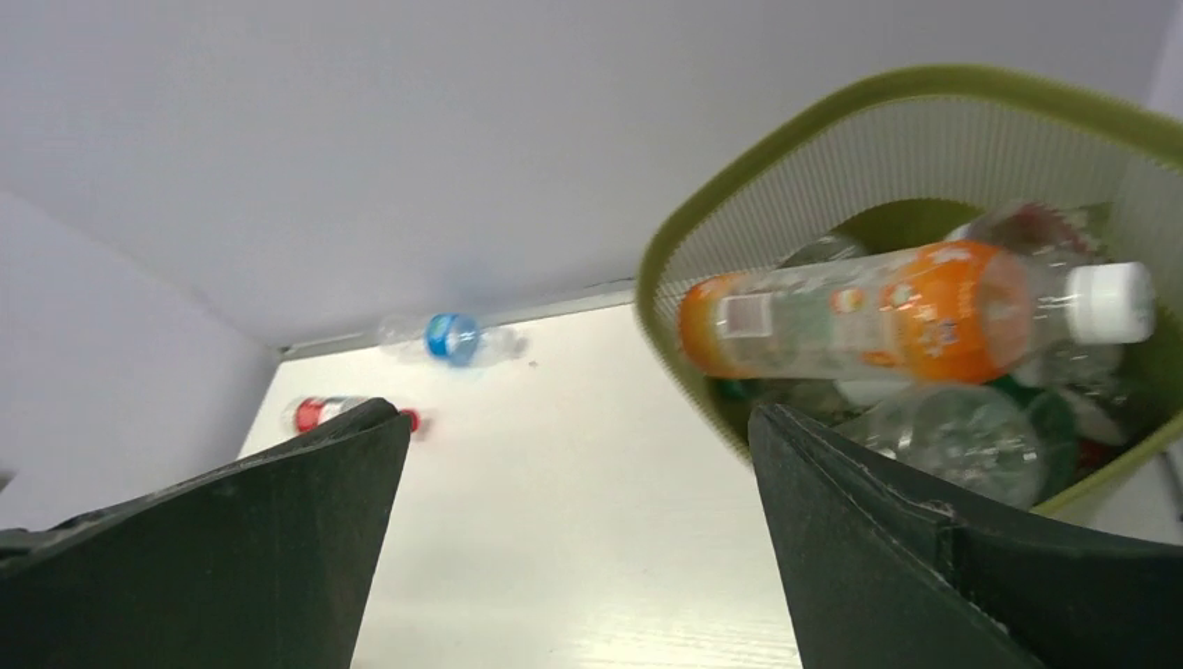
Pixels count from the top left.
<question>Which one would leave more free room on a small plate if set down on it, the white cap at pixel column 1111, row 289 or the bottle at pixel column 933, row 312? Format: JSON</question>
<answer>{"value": "the white cap"}</answer>
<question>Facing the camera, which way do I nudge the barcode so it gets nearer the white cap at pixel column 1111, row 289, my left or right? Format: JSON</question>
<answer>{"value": "left"}</answer>
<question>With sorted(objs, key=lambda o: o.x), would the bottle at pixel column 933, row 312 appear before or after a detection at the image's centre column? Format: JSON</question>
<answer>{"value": "after"}</answer>
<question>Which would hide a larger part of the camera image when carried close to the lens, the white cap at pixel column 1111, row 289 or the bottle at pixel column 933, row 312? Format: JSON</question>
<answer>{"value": "the bottle"}</answer>
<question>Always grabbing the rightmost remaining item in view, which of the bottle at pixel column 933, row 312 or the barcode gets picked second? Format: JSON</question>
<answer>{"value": "the barcode"}</answer>
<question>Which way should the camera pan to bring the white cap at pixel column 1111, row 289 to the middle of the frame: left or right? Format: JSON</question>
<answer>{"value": "right"}</answer>
